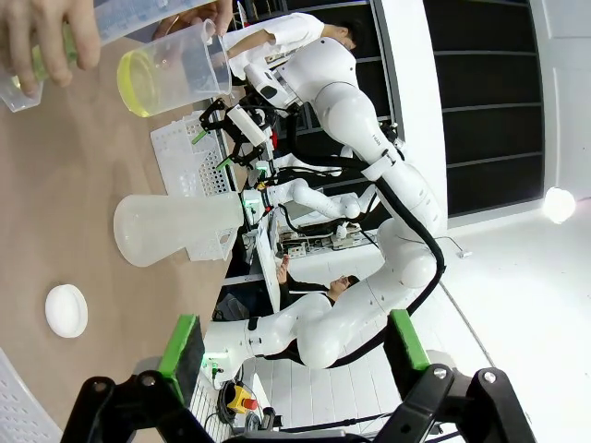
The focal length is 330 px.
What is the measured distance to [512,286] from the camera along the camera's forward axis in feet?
11.132

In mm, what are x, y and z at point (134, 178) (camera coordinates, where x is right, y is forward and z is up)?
(-247, 476, 76)

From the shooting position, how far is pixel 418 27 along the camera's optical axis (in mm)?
3398

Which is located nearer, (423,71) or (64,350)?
(64,350)

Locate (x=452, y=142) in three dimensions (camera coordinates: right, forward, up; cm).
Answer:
(222.7, 420.1, 118.2)

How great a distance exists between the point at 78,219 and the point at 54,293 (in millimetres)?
101

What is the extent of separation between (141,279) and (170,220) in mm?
114

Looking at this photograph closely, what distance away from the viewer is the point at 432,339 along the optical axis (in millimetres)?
3140

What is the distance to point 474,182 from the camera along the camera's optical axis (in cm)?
450.3

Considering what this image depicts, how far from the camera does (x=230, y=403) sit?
3.096ft

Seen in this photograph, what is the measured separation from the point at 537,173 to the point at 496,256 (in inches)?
75.54

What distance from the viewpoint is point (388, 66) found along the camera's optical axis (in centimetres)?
375.2

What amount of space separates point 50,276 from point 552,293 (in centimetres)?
438.7

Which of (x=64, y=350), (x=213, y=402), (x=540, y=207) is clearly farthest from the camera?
(x=540, y=207)

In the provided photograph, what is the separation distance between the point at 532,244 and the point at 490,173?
4.119 feet

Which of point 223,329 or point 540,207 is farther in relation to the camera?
point 540,207

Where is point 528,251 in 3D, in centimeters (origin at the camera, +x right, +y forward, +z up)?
(326.9, 383.1, -33.6)

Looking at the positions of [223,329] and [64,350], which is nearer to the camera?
[64,350]

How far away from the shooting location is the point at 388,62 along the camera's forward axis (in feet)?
12.152

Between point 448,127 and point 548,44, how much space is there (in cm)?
223.8

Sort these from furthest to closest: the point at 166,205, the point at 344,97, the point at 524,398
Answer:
the point at 524,398
the point at 344,97
the point at 166,205

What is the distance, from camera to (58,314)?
0.255m

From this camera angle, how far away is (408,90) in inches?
148.83
